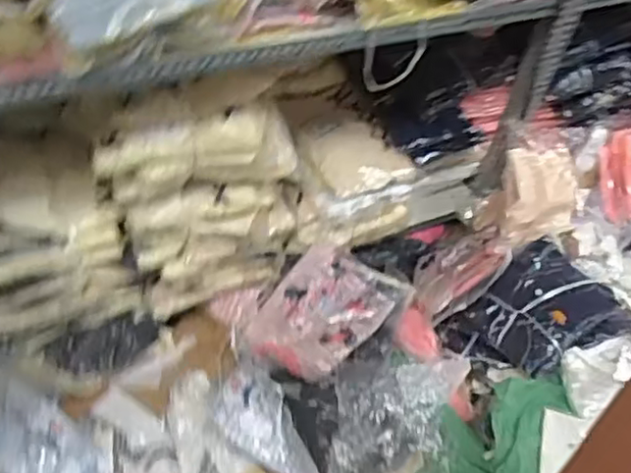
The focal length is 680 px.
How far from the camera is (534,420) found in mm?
1354

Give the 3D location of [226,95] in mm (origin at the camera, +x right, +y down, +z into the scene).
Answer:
(-174, -275, 1318)

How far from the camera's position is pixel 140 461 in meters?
1.384

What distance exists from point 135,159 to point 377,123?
0.663 m

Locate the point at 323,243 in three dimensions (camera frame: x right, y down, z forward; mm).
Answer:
(18, 17, 1604)

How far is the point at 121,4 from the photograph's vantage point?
3.420ft

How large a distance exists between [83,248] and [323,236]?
533 mm

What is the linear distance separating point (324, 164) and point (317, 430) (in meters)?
0.597

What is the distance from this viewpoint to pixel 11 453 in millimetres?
1287

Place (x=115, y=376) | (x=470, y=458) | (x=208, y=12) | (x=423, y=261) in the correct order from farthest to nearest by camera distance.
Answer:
(x=423, y=261) > (x=115, y=376) > (x=470, y=458) > (x=208, y=12)

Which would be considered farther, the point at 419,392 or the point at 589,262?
the point at 589,262

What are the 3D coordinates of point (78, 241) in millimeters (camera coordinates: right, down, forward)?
(-484, 11, 1381)

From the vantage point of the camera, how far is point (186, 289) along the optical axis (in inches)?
60.41

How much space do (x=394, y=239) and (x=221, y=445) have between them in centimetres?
72.4

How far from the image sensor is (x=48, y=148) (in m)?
1.521

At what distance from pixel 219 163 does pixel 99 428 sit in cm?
61.7

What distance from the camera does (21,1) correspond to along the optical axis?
1.046 metres

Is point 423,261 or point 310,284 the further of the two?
point 423,261

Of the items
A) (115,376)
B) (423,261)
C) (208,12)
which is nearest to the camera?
(208,12)

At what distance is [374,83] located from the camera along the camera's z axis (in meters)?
1.211

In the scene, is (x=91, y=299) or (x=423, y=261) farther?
(x=423, y=261)

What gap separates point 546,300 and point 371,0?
29.79 inches

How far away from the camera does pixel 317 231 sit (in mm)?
1563
